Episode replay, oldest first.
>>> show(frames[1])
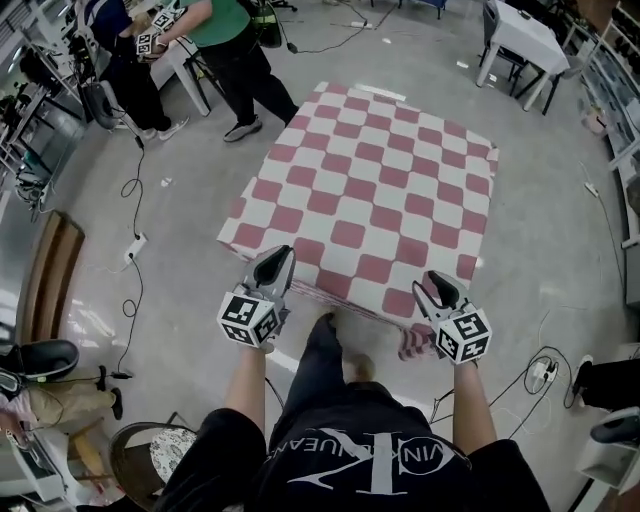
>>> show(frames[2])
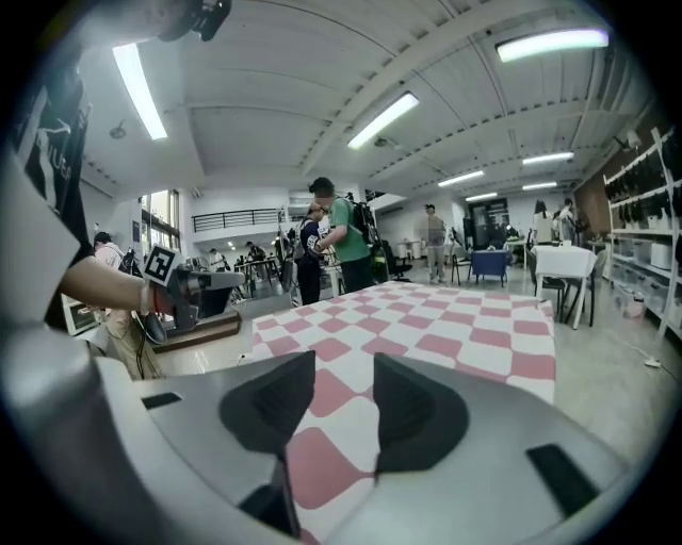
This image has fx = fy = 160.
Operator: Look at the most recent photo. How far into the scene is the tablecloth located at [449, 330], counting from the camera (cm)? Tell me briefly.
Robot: Roughly 32 centimetres from the viewpoint.
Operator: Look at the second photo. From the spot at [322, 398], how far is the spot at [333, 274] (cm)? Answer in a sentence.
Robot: I get 190 centimetres.
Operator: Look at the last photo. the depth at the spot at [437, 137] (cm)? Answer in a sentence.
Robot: I'd estimate 228 centimetres.
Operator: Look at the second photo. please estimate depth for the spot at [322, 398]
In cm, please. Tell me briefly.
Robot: Depth: 20 centimetres.
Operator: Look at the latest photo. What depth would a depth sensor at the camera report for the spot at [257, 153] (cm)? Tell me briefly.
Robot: Somewhere near 229 centimetres.
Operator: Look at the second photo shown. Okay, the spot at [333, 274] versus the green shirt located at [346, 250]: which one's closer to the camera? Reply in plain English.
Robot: The green shirt located at [346, 250], by the look of it.
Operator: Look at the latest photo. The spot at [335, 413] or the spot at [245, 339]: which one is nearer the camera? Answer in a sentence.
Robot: The closer one is the spot at [335, 413].
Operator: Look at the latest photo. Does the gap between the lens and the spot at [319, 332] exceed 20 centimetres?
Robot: Yes
